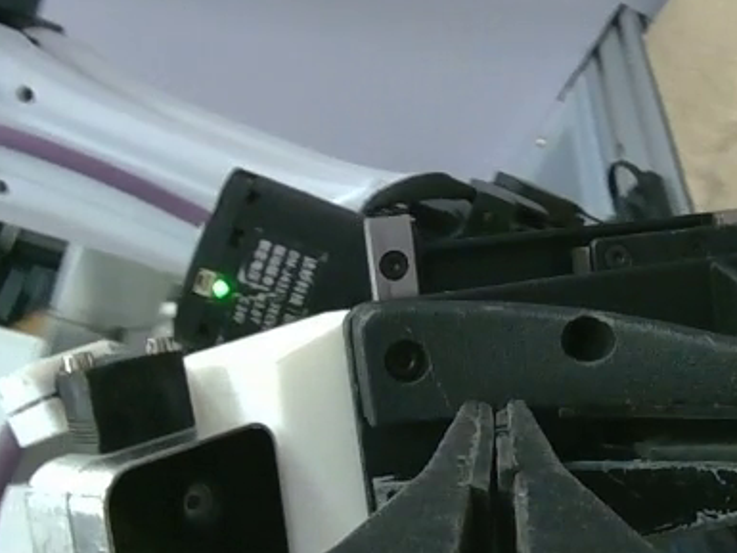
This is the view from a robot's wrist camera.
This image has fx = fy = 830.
- Find the distance between the point at (326, 511) and the point at (148, 322). Give it in m. Digits only.
= 1.120
- Guess how far the point at (148, 322) is from the lens. Give it in m. Digits only.
= 1.247
- Say the depth of the point at (326, 511). Give it in m. Digits only.
= 0.168
- If I drew a straight line from the point at (20, 209) to the point at (265, 477), how long would it be? Give it in m. Digits only.
= 0.190
